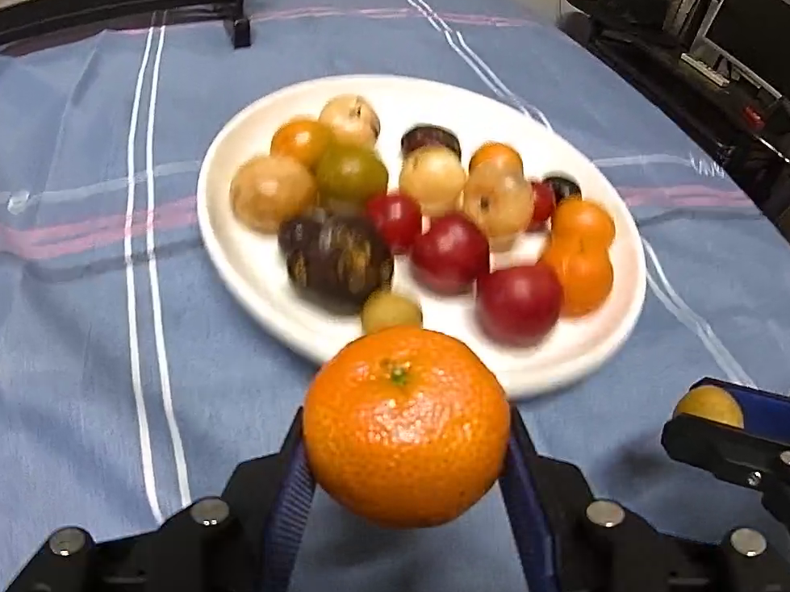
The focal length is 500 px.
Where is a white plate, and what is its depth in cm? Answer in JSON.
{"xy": [251, 135], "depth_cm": 27.5}
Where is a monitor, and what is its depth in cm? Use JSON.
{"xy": [762, 32], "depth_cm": 102.3}
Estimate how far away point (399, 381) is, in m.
0.098
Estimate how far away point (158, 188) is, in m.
0.266
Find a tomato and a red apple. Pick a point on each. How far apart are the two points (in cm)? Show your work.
Tomato: at (583, 265), depth ≈ 24.0 cm
Red apple: at (453, 251), depth ≈ 23.0 cm
Gap across the image ≈ 6.8 cm
Depth gap = 24.0 - 23.0 = 1.0 cm
Distance = sqrt(gap across the image^2 + depth gap^2) = sqrt(6.8^2 + 1.0^2) = 6.9 cm
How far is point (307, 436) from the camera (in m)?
0.101
